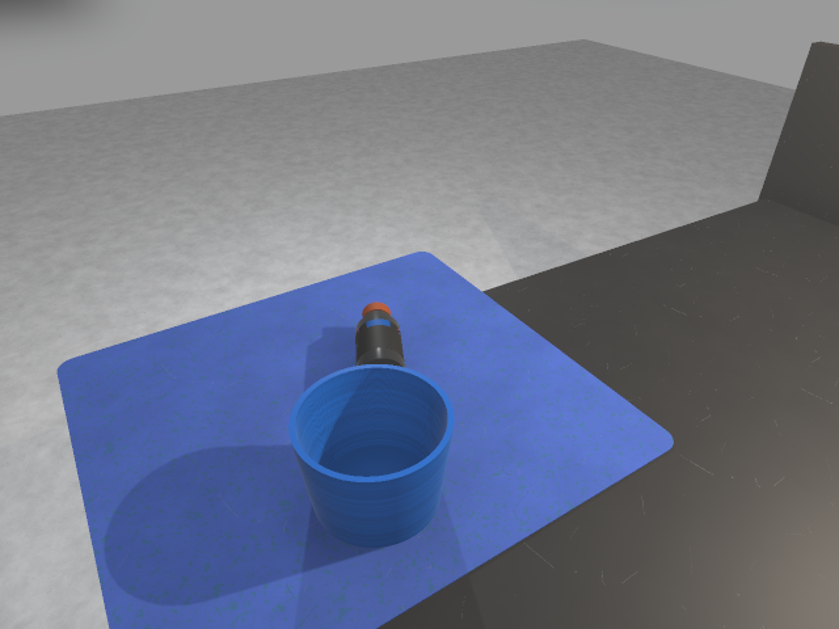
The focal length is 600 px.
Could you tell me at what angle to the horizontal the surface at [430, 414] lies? 84 degrees
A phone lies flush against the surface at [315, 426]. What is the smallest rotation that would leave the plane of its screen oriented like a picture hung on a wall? 6 degrees
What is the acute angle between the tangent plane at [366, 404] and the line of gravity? 6 degrees
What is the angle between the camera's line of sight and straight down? 55 degrees
